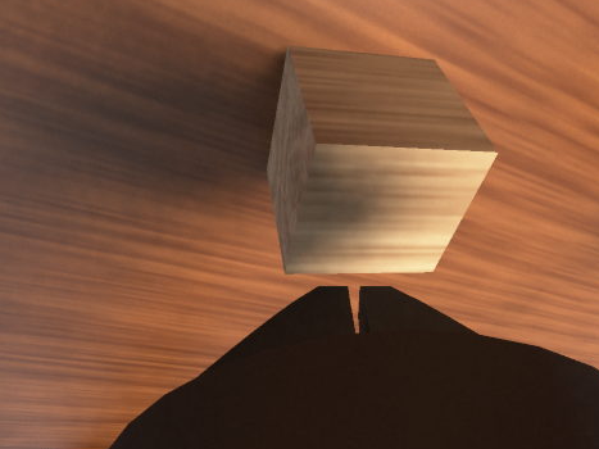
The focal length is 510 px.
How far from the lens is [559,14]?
0.149m

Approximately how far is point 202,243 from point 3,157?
7.2cm

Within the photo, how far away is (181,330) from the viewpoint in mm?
235

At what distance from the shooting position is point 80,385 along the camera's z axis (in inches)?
10.07

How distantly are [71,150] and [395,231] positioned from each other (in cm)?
10.1

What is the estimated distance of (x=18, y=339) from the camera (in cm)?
22.1

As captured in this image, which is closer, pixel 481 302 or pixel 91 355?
pixel 91 355

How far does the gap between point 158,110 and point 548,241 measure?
17.9 centimetres

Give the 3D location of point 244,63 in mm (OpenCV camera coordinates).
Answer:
(-16, -46, 145)

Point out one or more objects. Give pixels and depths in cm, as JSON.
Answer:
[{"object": "block", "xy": [370, 162], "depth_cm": 11.8}]

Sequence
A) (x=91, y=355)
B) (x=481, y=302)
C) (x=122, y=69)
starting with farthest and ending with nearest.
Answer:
(x=481, y=302)
(x=91, y=355)
(x=122, y=69)

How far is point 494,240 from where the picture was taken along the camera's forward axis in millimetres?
224

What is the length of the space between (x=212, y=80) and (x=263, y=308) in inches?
4.64

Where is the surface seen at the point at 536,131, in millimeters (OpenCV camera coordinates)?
(85, -33, 181)

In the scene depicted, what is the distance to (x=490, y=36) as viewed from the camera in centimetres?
15.1

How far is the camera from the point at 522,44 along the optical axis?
6.07 inches

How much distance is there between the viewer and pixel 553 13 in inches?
5.83
